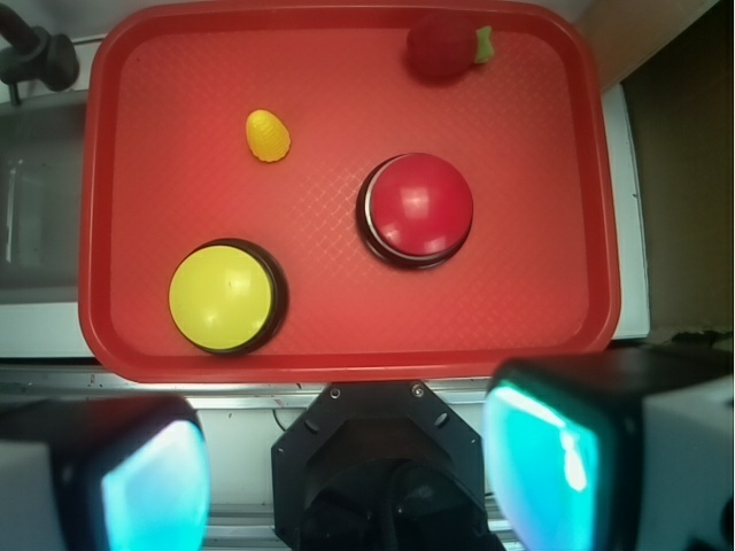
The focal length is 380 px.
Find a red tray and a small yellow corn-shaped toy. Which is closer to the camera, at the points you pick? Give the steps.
Red tray: pixel (345, 69), depth: about 30.2 cm
Small yellow corn-shaped toy: pixel (268, 137), depth: about 26.7 cm
Comparison: 26.7 < 30.2
Closer: small yellow corn-shaped toy
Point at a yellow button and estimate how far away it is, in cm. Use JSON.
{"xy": [224, 297], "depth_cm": 25.1}
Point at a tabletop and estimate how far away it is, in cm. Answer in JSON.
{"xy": [236, 448], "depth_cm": 28.3}
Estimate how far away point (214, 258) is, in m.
0.255
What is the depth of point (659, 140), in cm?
28.5
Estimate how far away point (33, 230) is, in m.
0.290
